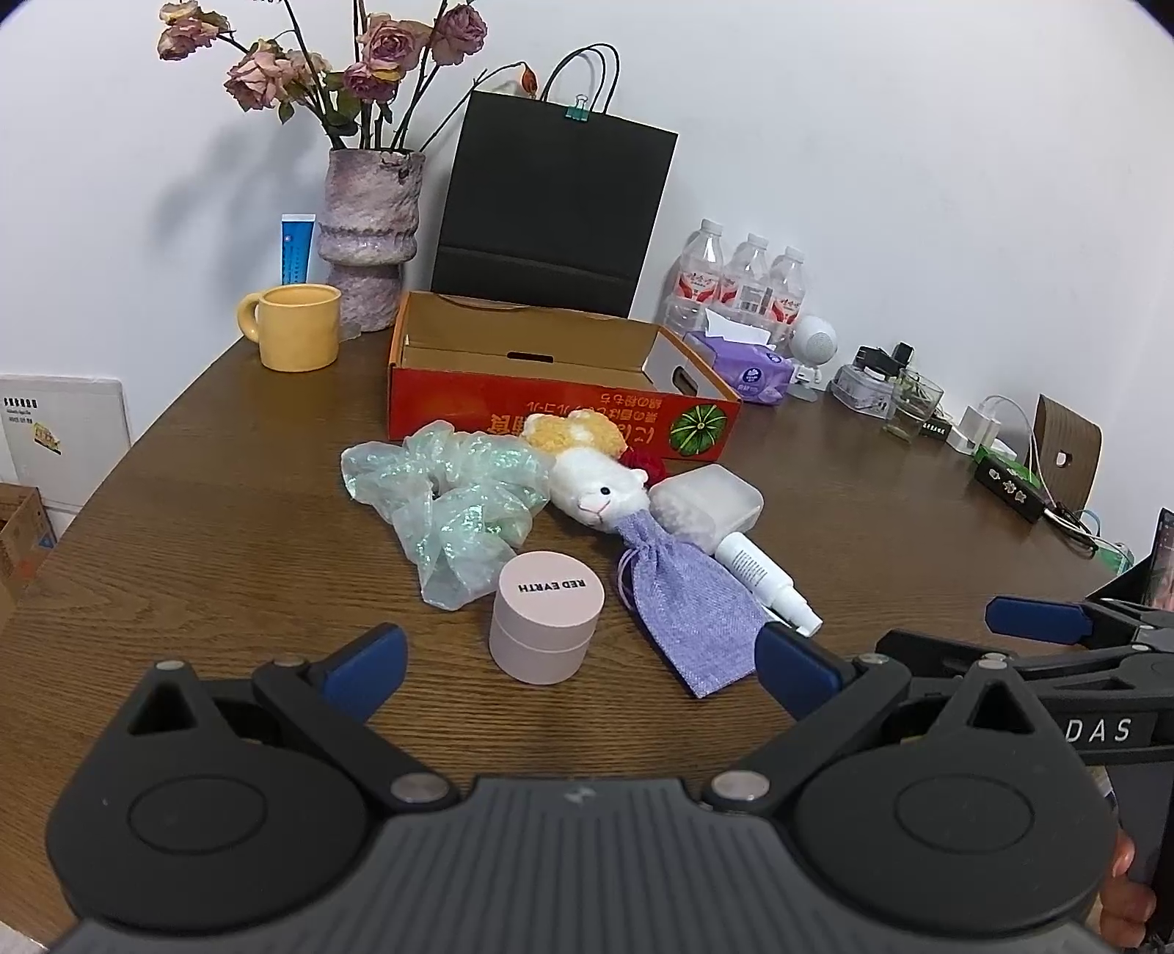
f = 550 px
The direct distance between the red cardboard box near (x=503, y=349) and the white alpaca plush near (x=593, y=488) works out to 34.8 centimeters.
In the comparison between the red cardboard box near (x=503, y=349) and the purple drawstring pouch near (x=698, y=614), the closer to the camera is the purple drawstring pouch.
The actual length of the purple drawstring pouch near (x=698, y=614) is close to 13.1 centimeters.
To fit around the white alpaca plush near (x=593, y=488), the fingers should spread 7.0 centimeters.
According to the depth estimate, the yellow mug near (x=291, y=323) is 49.7 centimeters from the camera.
